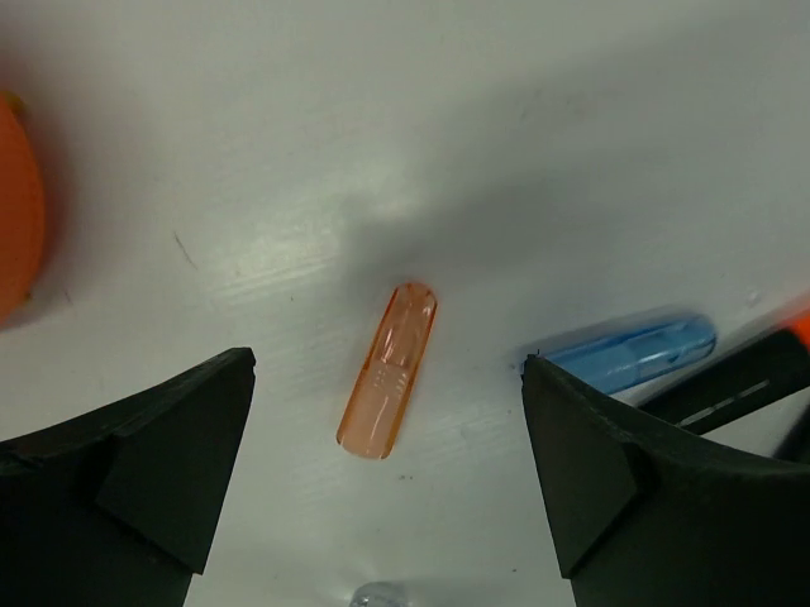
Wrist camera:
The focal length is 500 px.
Q1. What's the distance from the claw tips to the orange-capped highlighter at pixel <375, 410>? Measure in cm. Tell me briefly.
A1. 8.4 centimeters away.

Q2. How far ahead of the fingertips is the round orange organiser at pixel <20, 182>, measured along the gripper's pointing direction? Measure in cm. Tell me briefly.
A2. 8.0 centimeters forward.

Q3. Please report the left/right offset of the round orange organiser at pixel <20, 182> from the gripper. Measure in cm. Tell me briefly.
A3. Close to 14.9 centimeters left.

